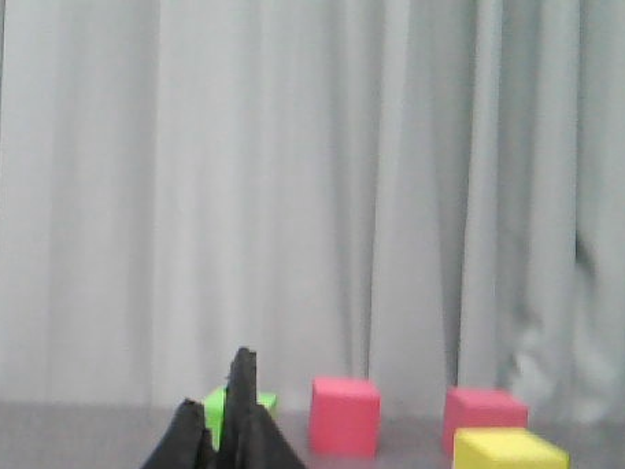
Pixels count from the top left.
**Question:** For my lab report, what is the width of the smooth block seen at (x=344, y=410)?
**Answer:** about 6.6 centimeters

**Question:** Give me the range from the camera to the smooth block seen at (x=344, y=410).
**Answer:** about 65.9 centimeters

